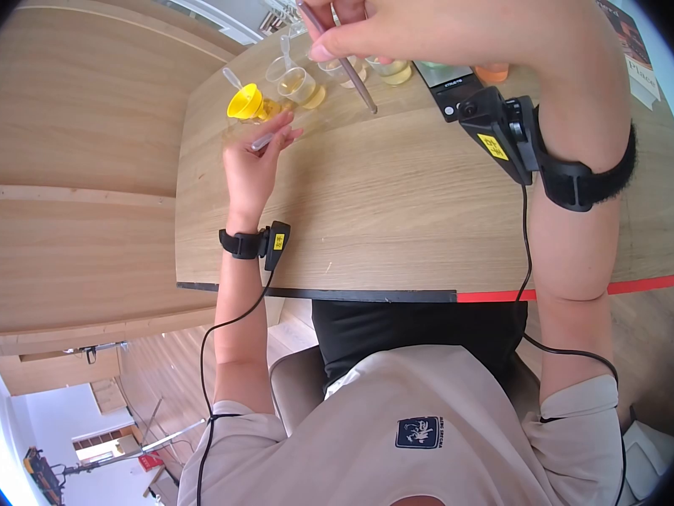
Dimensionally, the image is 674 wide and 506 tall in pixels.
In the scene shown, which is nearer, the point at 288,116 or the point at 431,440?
the point at 431,440

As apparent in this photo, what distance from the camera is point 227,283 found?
33.7cm

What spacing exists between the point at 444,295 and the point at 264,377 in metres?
0.28

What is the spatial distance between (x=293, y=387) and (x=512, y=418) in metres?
0.50

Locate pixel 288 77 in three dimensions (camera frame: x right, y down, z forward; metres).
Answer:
(-0.082, -0.304, 0.372)

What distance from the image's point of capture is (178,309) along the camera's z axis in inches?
35.45

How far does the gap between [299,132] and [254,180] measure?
10.3 centimetres

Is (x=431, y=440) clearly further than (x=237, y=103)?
No

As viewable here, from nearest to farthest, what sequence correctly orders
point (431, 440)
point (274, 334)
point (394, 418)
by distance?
1. point (431, 440)
2. point (394, 418)
3. point (274, 334)

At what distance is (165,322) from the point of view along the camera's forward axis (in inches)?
35.51

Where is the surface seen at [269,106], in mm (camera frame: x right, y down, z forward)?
(-112, -248, 382)

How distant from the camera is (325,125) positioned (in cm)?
36.7

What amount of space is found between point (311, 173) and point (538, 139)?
33.0 cm

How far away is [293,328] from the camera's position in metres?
1.38

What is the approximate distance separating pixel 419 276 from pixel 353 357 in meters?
0.33

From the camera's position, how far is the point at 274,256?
369 millimetres

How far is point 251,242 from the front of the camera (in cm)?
33.7

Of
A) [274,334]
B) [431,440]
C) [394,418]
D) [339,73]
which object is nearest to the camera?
[431,440]

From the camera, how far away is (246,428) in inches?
9.14

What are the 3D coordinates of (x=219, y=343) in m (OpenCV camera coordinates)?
(-0.177, 0.136, 0.348)

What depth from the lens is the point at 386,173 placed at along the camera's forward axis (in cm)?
32.8

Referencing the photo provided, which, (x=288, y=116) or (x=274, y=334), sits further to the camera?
(x=274, y=334)

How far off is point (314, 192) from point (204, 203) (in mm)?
309
